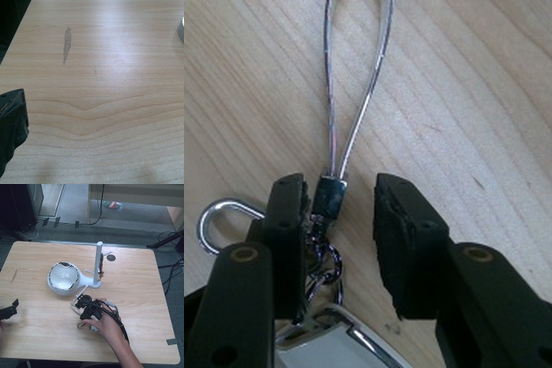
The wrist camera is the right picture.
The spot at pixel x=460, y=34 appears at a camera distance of 12.1 cm.
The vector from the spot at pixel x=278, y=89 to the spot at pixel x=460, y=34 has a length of 6.6 cm.
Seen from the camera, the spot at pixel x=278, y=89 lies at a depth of 11.6 cm.
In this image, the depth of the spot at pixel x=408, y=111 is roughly 12.1 cm.
